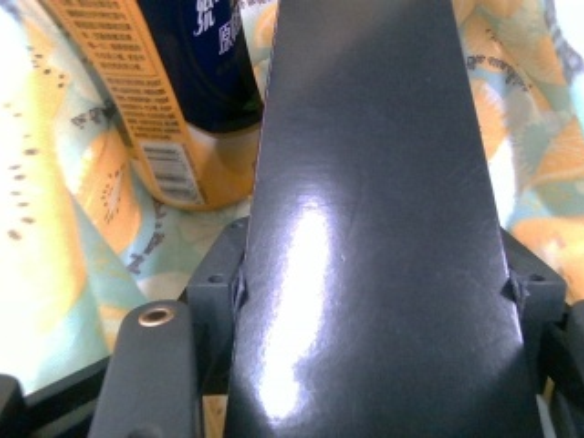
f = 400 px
Of the bottle at <166, 101> and the box at <373, 227>, the camera is farther from the bottle.
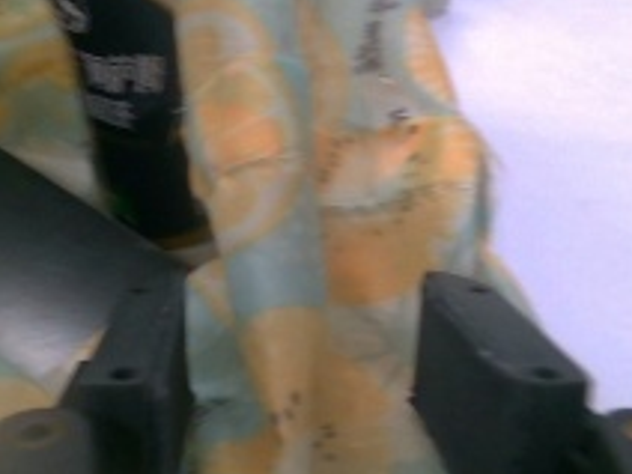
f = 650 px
Of the bottle at <126, 90> and the surface at <19, 28>, the camera is farther from the surface at <19, 28>.
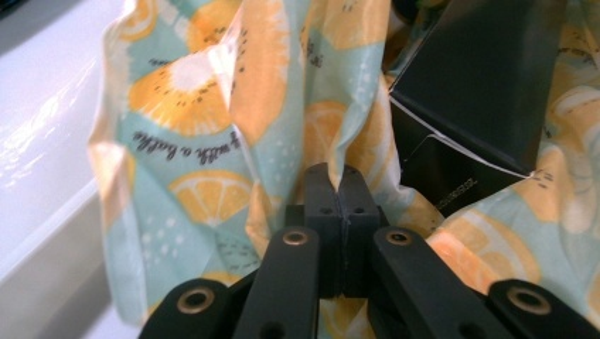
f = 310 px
Of the surface at <53, 137> and the surface at <292, 246>, the camera is farther from the surface at <53, 137>.
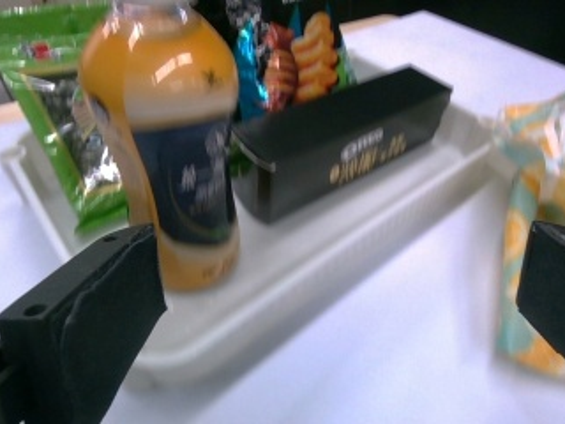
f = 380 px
Of the bottle at <173, 151> and the surface at <113, 168>, the camera is farther from the surface at <113, 168>.
